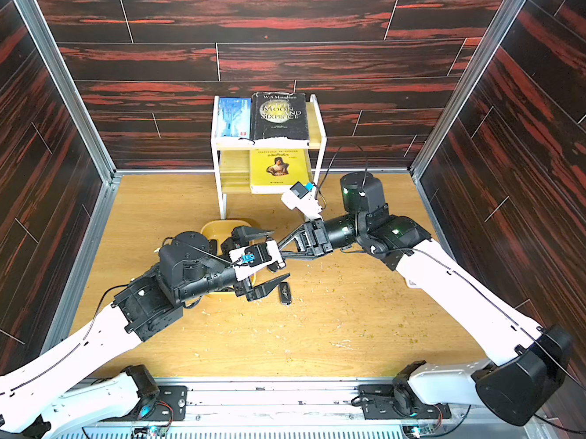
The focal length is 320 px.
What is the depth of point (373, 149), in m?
1.187
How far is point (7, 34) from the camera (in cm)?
76.4
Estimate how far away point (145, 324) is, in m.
0.459
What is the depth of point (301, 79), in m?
0.958
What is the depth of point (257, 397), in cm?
77.1
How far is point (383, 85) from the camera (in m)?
0.979
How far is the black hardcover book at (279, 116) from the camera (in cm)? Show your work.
Physical span ≈ 15.7 cm
Opposite edges: (250, 116), (308, 116)
Span in the image = 308 - 250 = 58 px
Depth = focal length · physical span / span in the image = 320 · 15.7 / 58 = 86.6 cm
